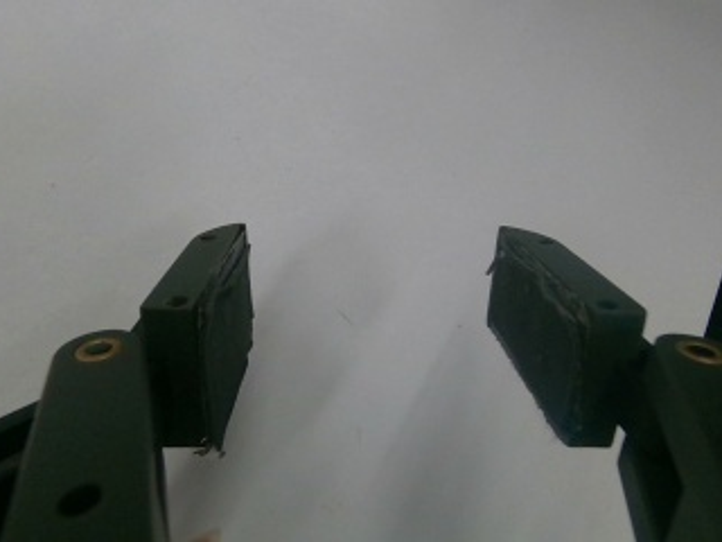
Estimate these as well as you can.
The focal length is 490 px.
Estimate the distance between the camera and the spot at pixel <229, 312>. [cm]
Answer:
9.0 centimetres
is the spot at pixel <623, 62> more distant from the lens than the spot at pixel <359, 156>
Answer:
yep
Taking the spot at pixel <382, 394> as the reference, how far behind it is the mat at pixel <337, 136> in depth in cm?
Answer:
2.5 centimetres
Find the distance between the spot at pixel <89, 190> and the camera. [cm]
Answer:
13.0 centimetres
distance the mat at pixel <337, 136> and the spot at pixel <359, 156>
[cm]
Answer:
1.0 centimetres
What's the depth of the spot at pixel <77, 353> in this frame in cm?
Answer:
7.2 centimetres
In this image, is the spot at pixel <411, 414> over 20 centimetres away from the camera?
Answer:
nope
